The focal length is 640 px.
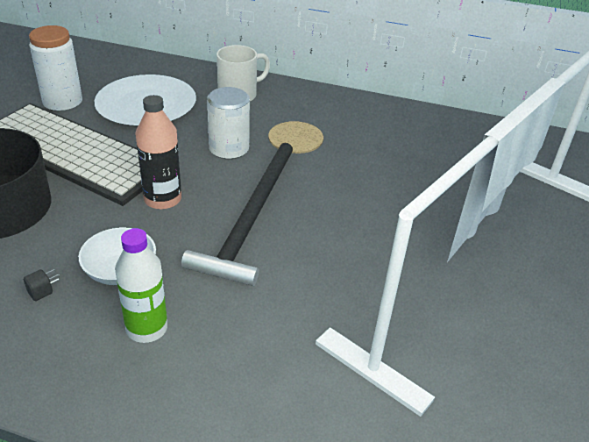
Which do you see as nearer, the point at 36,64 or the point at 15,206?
the point at 15,206

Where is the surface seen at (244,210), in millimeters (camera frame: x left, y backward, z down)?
(80, -1017, -17)

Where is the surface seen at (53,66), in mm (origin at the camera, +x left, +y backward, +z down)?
(450, -1184, -290)

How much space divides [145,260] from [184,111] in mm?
555

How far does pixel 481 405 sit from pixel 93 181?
2.262 feet

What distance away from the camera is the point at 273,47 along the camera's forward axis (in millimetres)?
1468

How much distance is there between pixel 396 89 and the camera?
1.44 metres

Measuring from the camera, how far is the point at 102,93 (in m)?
1.29

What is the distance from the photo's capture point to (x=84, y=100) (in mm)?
1289

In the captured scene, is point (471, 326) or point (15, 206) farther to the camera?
point (15, 206)

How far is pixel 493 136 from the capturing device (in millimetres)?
756

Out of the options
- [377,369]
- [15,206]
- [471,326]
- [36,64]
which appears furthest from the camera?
[36,64]

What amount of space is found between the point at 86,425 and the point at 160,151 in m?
0.42

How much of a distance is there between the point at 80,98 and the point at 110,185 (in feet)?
1.00

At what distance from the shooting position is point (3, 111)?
1.24 metres

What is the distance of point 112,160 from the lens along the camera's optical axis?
1107 mm

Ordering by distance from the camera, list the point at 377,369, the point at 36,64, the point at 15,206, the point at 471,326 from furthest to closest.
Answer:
the point at 36,64, the point at 15,206, the point at 471,326, the point at 377,369

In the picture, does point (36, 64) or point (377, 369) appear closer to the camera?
point (377, 369)

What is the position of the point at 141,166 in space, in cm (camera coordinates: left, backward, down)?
(24.0, -99.9, -8.6)

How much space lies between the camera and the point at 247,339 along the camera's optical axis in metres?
0.85

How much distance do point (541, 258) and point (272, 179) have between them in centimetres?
44.2

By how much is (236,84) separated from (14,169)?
17.88 inches

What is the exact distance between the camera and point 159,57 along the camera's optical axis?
144.7cm
